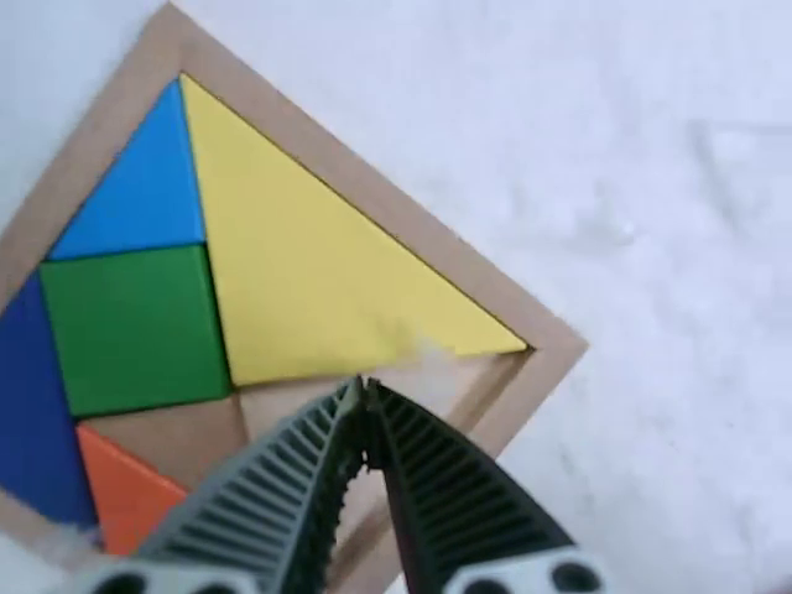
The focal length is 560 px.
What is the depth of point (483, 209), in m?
0.132
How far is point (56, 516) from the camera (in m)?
0.140
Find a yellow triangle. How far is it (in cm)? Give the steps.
Pixel: (323, 296)
Opposite edges: (230, 368), (355, 209)
Apparent size = √((355 − 230)² + (368 − 209)²) = 202 px
Physical size ≈ 4.9 cm
Depth = focal length × physical size / apparent size = 560 × 4.9 / 202 = 13.6 cm
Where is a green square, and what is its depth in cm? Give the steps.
Pixel: (136, 327)
Opposite edges: (55, 341), (217, 318)
Apparent size = √((217 − 55)² + (341 − 318)²) = 164 px
Physical size ≈ 3.8 cm
Depth = focal length × physical size / apparent size = 560 × 3.8 / 164 = 13.0 cm
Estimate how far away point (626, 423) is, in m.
0.142
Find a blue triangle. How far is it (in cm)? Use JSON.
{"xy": [144, 204], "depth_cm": 12.9}
